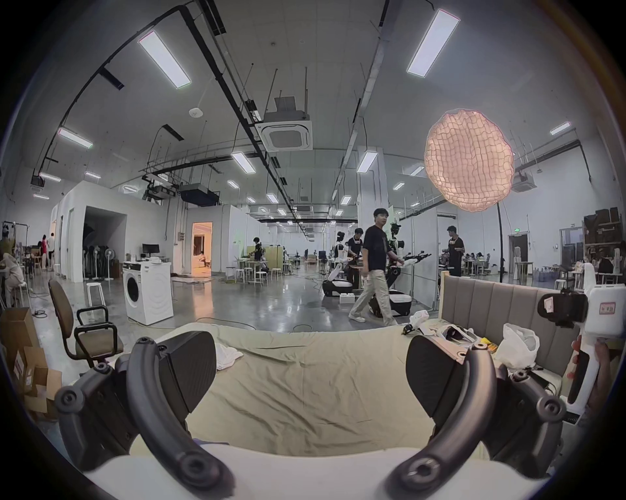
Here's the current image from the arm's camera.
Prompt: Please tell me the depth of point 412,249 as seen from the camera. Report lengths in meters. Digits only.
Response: 3.561

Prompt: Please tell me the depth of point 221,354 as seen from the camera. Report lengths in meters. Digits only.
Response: 0.728

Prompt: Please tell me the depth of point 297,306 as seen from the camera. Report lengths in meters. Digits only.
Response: 3.483

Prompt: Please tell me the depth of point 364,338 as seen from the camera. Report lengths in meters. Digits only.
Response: 1.049

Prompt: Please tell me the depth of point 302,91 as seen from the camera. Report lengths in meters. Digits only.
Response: 3.694

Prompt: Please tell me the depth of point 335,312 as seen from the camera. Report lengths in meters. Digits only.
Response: 3.131

